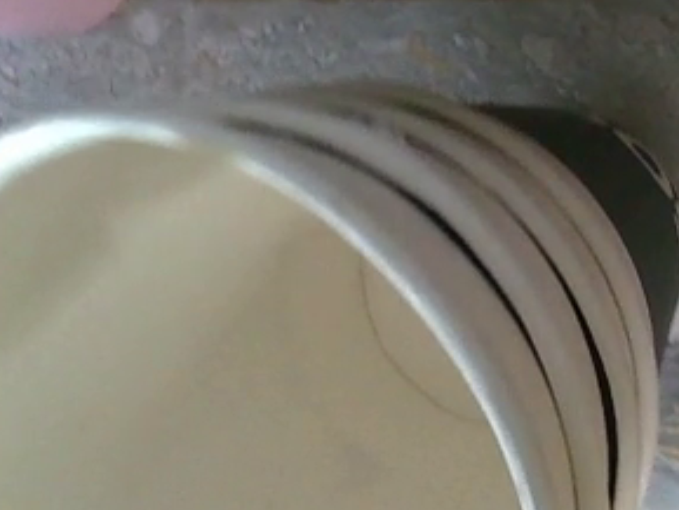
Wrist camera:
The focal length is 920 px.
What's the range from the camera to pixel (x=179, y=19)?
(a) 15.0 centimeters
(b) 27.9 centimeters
(b)
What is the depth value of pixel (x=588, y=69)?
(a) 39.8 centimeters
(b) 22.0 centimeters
(b)
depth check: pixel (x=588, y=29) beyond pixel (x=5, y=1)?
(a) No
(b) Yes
(a)
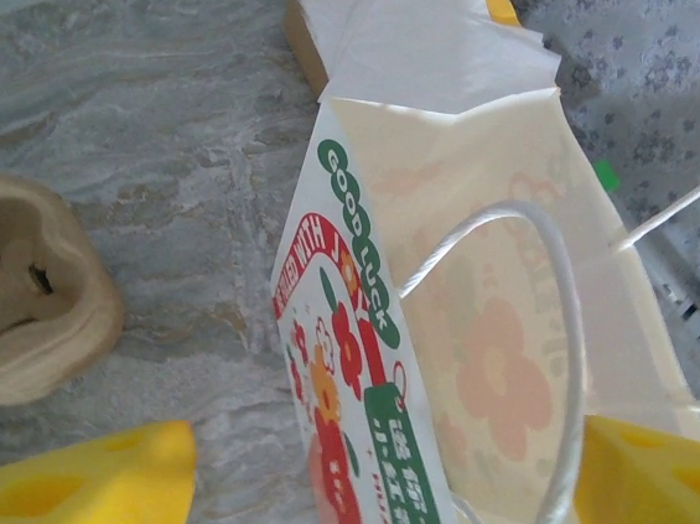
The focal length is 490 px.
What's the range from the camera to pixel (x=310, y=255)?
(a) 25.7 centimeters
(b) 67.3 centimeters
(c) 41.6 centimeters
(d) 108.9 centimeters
(a)
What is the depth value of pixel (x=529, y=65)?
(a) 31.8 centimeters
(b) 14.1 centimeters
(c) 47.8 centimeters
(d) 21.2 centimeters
(c)
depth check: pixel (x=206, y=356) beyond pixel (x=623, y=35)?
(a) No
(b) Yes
(a)
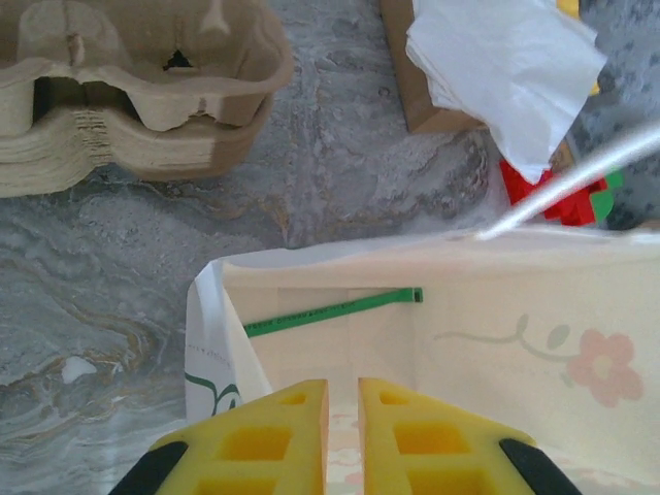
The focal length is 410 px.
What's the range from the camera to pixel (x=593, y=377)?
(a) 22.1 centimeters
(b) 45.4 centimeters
(a)
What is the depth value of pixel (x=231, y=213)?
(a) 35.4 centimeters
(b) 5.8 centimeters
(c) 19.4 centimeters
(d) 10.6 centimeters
(a)
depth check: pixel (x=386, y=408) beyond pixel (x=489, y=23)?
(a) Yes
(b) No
(b)
